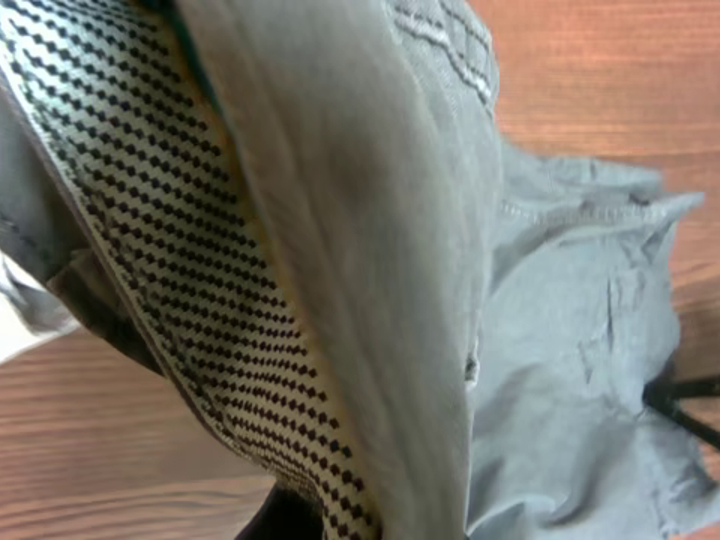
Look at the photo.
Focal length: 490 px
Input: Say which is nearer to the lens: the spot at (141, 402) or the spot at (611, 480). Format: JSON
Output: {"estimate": "spot at (141, 402)"}
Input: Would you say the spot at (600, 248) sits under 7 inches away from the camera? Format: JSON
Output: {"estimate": false}
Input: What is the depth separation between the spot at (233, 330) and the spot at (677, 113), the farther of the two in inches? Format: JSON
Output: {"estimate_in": 13.3}
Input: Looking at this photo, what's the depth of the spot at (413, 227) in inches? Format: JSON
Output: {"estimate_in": 4.0}
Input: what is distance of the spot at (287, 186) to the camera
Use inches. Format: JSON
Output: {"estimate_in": 3.3}
